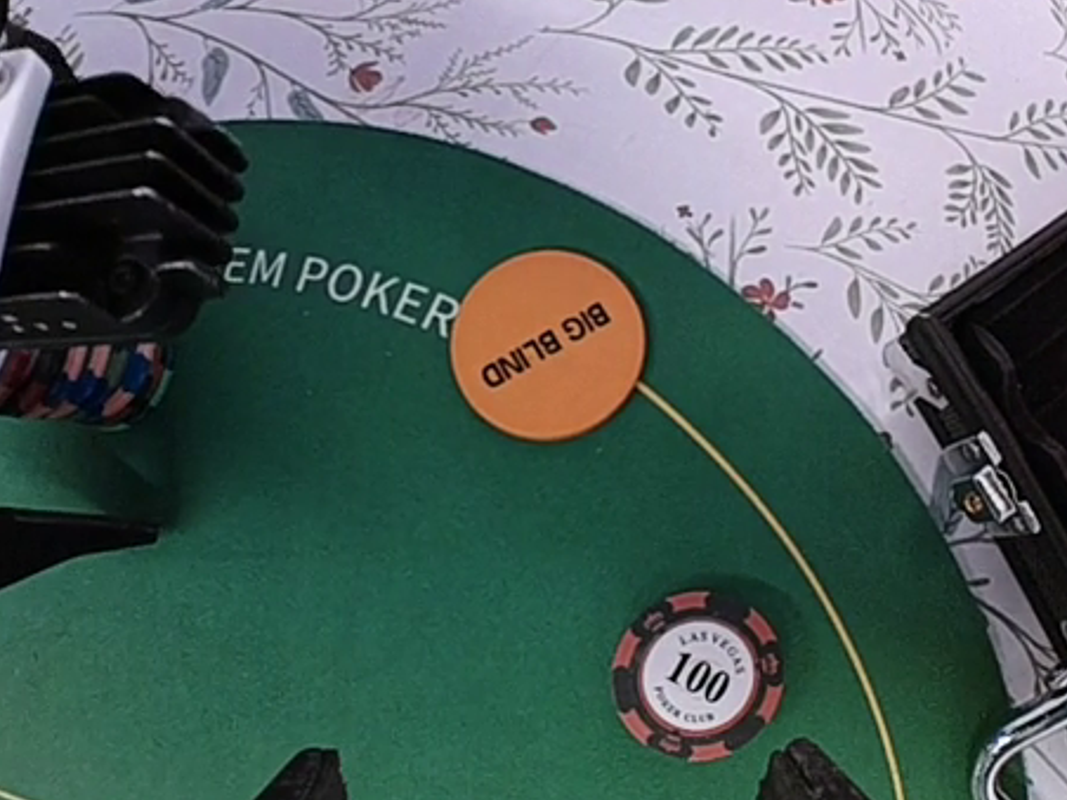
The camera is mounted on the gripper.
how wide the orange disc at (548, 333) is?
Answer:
48 millimeters
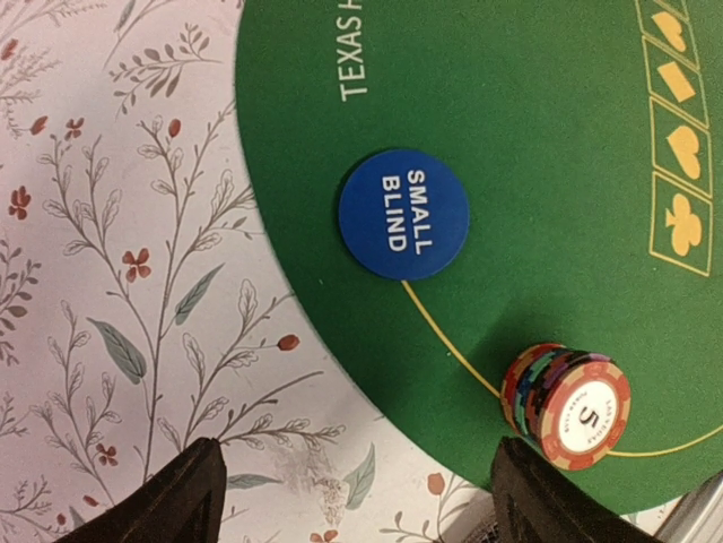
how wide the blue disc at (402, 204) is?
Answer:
48 millimeters
